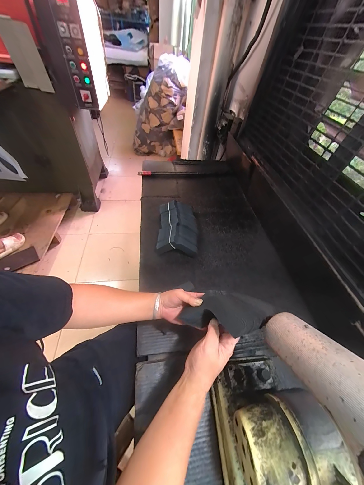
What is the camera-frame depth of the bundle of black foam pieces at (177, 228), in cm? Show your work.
Edges: (176, 200), (176, 251)
True size parallel to the image plane ≈ 21.1 cm
Apparent size = 251 - 200 = 51 px
Focal length ≈ 170 px
Distance = focal length * true size / apparent size = 170 * 21.1 / 51 = 70.3 cm
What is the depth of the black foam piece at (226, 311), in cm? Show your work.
Edges: (184, 306), (262, 326)
True size parallel to the image plane ≈ 15.6 cm
Apparent size = sqrt((262 - 184)^2 + (326 - 306)^2) = 81 px
Distance = focal length * true size / apparent size = 170 * 15.6 / 81 = 32.7 cm
